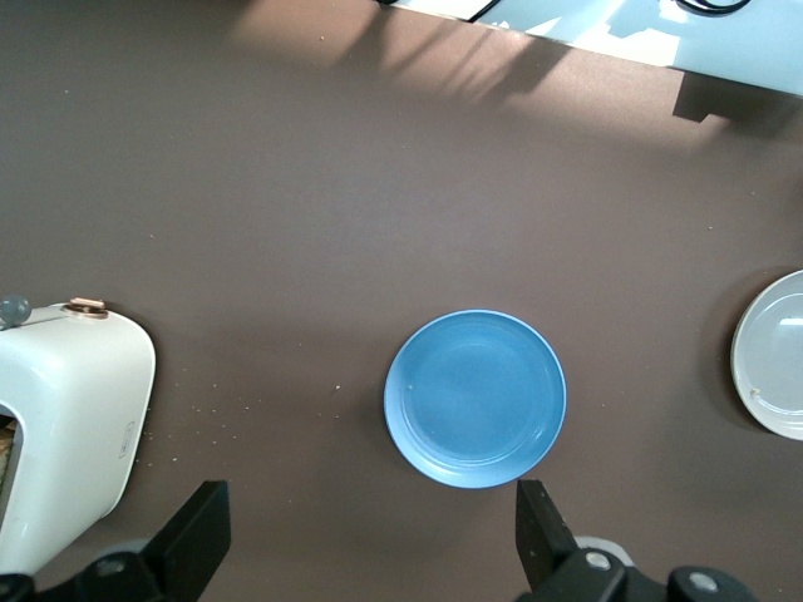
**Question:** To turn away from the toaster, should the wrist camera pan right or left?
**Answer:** Right.

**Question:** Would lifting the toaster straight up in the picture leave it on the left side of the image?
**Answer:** Yes.

